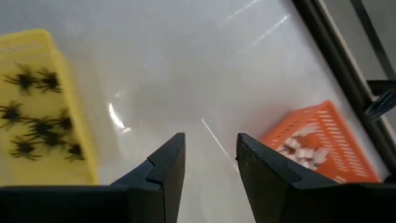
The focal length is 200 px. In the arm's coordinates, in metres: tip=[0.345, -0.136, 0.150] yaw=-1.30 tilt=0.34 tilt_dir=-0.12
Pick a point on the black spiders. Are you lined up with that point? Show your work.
Black spiders: pixel (37, 121)
Where the gripper would land: (189, 119)
Offset right in the image: about -0.173 m
Offset up in the image: about 0.001 m
Image right, in the arm's axes = (cos(yaw), sin(yaw)) = (cos(-1.30), sin(-1.30)) = (0.267, -0.964)
Image up, in the arm's axes = (-sin(yaw), cos(yaw)) = (0.964, 0.267)
Move = offset right * image right + offset up * image up = -0.173 * (0.267, -0.964) + 0.001 * (0.964, 0.267) = (-0.045, 0.167) m
Target = tip + move = (0.345, -0.136) + (-0.045, 0.167) = (0.300, 0.031) m
Distance to move = sqrt((-0.045)^2 + 0.167^2) = 0.173 m
Lined up (within 0.02 m)? 0.173 >= 0.02, so no
